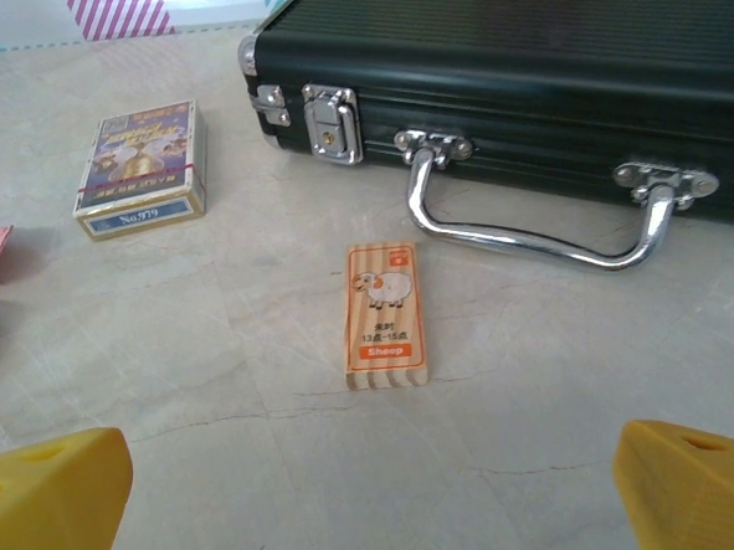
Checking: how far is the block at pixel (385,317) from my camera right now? 18.2 cm
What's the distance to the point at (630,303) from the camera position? 19.0 cm
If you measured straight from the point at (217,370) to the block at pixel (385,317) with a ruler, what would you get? 7.0 cm
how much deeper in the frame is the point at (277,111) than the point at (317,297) 3.4 cm
